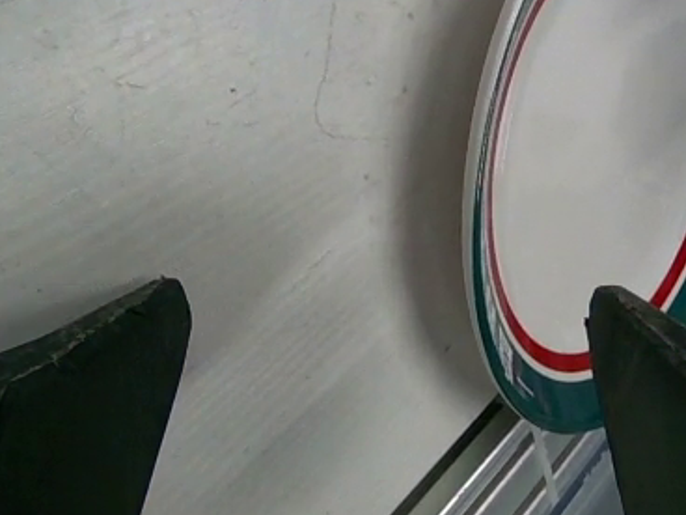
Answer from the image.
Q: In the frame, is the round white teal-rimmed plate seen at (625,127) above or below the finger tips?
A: above
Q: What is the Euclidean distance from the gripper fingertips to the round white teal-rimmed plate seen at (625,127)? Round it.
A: 15 cm
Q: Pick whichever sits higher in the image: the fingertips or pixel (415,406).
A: the fingertips
